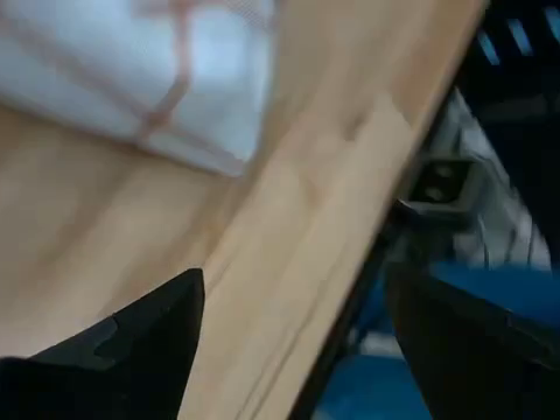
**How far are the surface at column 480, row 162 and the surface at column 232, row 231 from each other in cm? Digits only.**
16.8

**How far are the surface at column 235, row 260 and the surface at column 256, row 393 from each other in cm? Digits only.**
7.5

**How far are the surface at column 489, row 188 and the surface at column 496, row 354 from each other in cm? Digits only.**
21.4

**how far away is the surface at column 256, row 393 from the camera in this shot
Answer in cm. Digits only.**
20.2

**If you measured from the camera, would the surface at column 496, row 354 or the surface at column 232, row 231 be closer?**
surface at column 496, row 354

